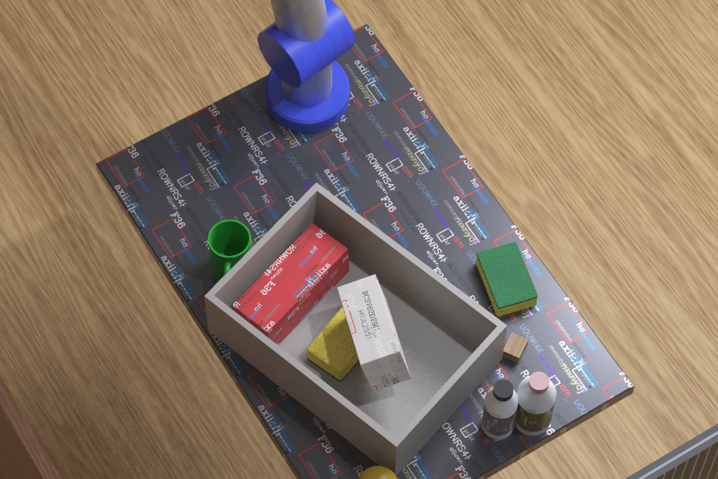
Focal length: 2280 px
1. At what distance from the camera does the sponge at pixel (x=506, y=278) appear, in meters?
3.57 meters
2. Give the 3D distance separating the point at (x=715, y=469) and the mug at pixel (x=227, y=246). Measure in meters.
0.98 meters
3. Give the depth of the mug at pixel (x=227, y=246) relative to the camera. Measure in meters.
3.61 meters
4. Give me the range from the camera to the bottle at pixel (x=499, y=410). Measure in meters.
3.39 meters
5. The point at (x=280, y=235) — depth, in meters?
3.53 meters
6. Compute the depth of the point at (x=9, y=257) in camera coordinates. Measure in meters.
4.54 meters
